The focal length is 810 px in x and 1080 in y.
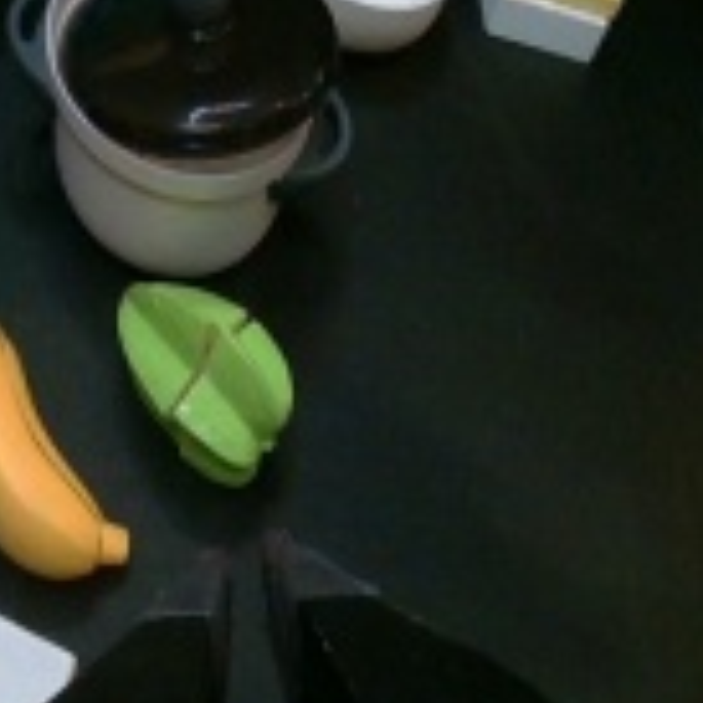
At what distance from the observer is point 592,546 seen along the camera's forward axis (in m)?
0.410

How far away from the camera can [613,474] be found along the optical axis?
0.435m

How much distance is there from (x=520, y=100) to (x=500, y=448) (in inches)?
8.55

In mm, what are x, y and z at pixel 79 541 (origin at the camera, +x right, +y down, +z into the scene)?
(-104, 54, 295)

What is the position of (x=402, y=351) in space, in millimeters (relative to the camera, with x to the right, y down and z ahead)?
(25, 1, 429)

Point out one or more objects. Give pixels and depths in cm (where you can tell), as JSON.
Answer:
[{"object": "banana", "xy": [28, 448]}, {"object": "green leaf toy", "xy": [212, 366], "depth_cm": 34.0}, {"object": "black pot", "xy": [182, 74], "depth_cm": 35.4}]

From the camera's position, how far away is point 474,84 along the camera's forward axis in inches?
21.82

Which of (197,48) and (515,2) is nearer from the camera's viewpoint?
(197,48)

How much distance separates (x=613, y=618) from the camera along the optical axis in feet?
1.294

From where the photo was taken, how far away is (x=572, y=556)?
0.403 meters

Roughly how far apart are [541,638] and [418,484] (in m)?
0.077

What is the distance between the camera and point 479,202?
0.502 meters

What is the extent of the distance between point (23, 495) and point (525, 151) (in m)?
0.364

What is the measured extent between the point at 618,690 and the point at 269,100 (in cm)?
25.3

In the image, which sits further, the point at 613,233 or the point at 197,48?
the point at 613,233

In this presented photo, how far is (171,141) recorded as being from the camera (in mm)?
344

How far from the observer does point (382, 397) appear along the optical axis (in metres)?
0.411

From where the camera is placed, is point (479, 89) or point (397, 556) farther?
point (479, 89)
